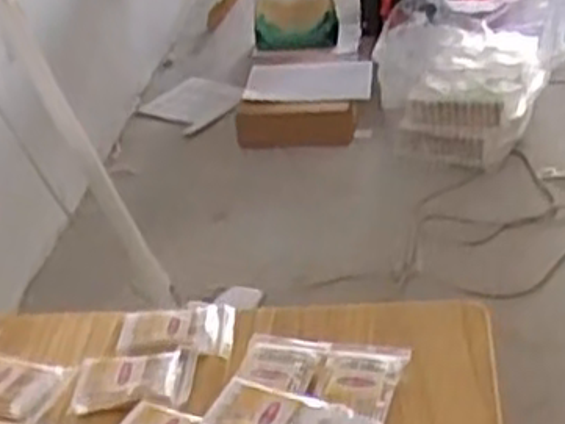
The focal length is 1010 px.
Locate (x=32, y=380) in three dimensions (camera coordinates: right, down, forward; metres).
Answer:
(-0.191, 0.130, 0.782)

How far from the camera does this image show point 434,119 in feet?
6.669

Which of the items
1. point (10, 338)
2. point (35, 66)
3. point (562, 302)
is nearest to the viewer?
point (10, 338)

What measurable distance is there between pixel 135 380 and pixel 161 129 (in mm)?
1544

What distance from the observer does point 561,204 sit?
1.923 meters

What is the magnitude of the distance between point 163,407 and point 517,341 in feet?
3.191

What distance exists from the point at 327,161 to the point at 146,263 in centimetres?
65.1

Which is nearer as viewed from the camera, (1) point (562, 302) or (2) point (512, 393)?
(2) point (512, 393)

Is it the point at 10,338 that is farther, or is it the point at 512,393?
the point at 512,393

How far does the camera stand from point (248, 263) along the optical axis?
218.9 cm

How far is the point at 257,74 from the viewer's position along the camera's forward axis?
7.777ft

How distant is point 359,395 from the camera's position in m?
0.724

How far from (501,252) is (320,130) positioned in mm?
594

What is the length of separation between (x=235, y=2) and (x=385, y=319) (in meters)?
1.954

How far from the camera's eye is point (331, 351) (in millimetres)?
779

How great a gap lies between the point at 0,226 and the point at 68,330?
806 millimetres

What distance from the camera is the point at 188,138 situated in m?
2.270

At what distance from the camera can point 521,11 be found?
2358 millimetres

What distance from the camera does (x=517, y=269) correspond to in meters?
1.771

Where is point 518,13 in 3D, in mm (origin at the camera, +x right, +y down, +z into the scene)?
(558, -469, 2359)

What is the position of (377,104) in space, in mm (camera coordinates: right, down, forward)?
(214, -241, 2249)

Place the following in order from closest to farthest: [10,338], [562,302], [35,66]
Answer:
[10,338], [35,66], [562,302]
